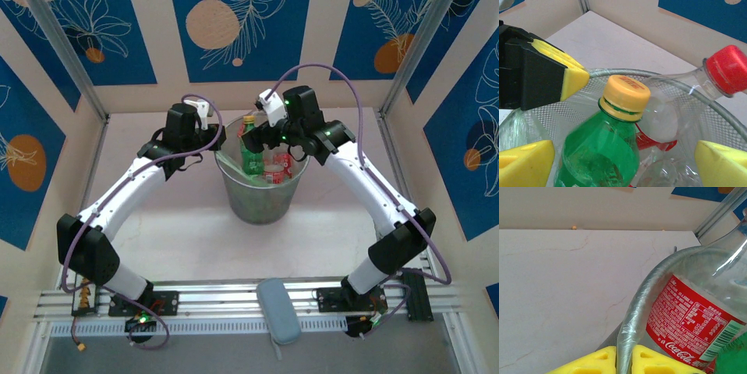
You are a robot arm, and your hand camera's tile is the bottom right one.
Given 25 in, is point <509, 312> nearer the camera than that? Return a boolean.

true

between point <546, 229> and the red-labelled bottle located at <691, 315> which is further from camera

point <546, 229>

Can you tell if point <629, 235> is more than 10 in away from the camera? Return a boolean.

true

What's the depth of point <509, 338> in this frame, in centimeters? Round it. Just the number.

31

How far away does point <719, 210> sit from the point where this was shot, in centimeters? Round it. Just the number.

70

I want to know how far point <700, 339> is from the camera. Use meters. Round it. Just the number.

0.13

